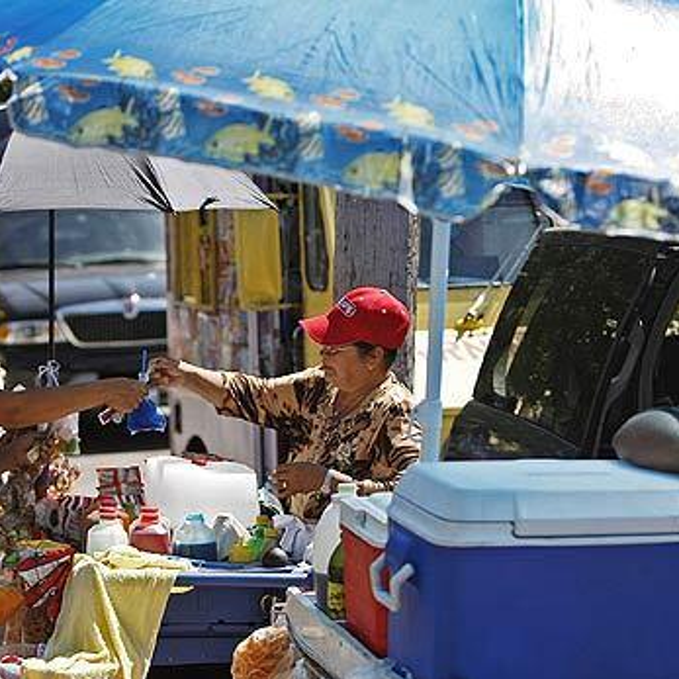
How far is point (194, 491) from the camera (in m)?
5.730
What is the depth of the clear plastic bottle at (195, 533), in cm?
544.9
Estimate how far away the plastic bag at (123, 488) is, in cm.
601.2
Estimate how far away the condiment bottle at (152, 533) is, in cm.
544.5
